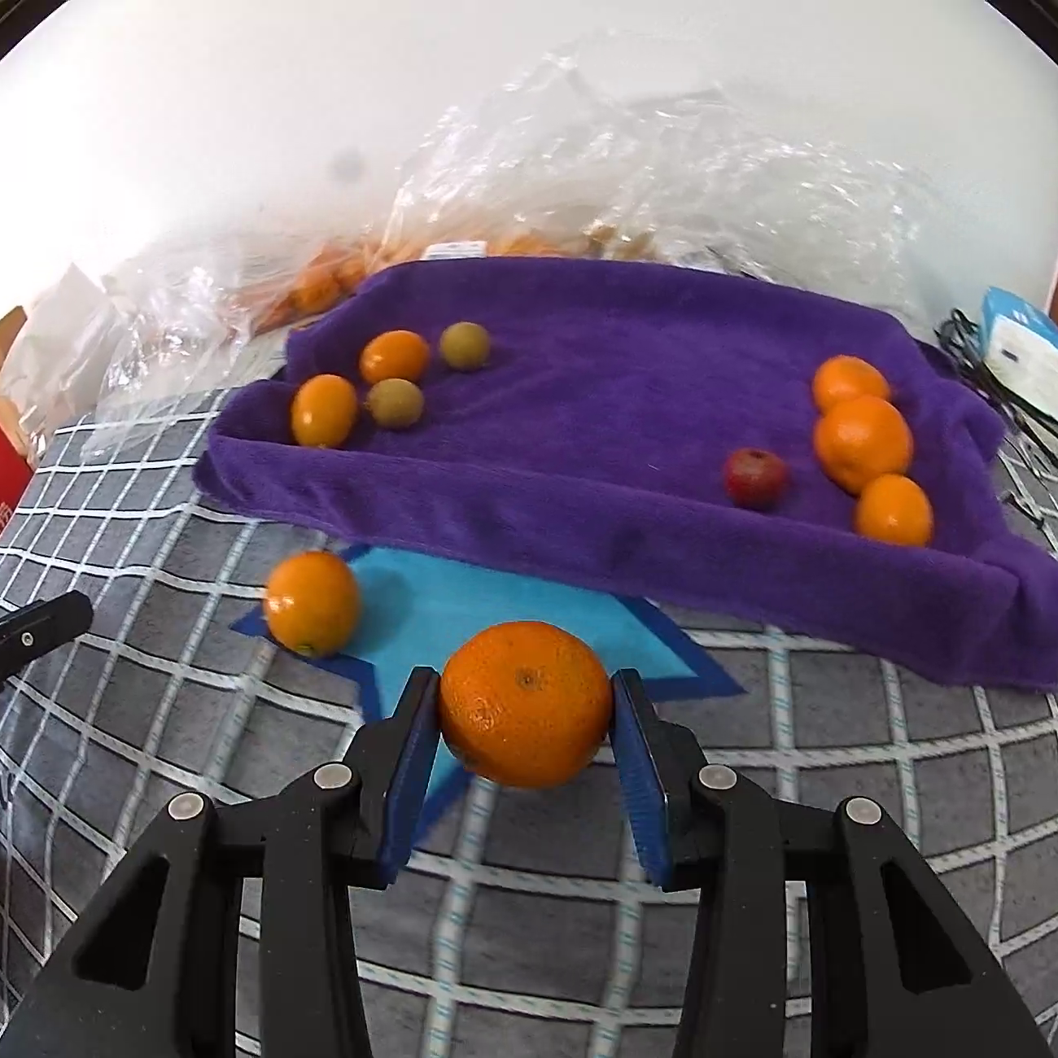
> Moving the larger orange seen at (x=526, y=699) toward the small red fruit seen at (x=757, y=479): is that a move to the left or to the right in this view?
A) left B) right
B)
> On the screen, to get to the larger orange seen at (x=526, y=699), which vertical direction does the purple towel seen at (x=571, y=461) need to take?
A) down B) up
A)
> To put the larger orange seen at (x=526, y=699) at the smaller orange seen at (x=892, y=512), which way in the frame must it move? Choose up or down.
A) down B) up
B)
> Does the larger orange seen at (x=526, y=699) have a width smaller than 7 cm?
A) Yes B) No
A)
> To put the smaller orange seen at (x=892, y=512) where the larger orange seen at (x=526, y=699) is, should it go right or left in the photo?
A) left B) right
A)
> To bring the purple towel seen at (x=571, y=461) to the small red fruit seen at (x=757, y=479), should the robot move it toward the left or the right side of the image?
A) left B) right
B)
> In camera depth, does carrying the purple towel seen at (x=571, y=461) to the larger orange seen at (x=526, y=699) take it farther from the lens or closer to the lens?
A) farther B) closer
B)
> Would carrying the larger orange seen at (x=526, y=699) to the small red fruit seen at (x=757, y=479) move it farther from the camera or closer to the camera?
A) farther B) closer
A)
